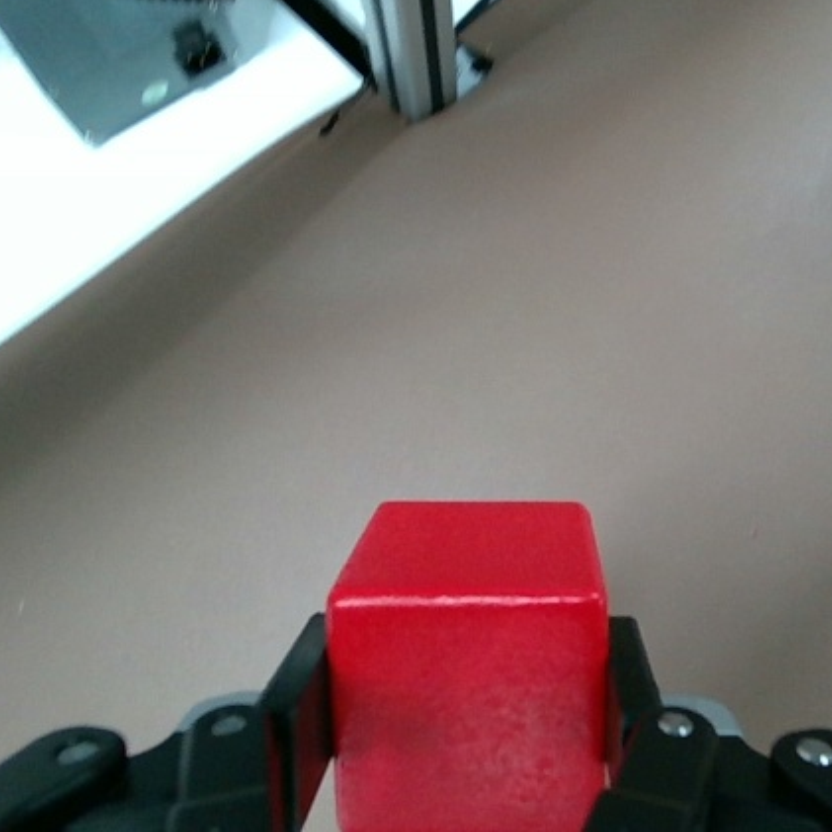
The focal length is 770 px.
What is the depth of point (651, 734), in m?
0.11
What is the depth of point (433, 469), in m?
0.45
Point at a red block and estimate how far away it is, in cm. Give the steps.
Position in the image: (467, 605)
Opposite edges: (331, 666), (605, 666)
Apparent size = 605 − 331 = 274 px
True size ≈ 4.8 cm
Depth = focal length × true size ÷ apparent size = 770 × 4.8 ÷ 274 = 13.5 cm
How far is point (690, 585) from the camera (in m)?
0.43
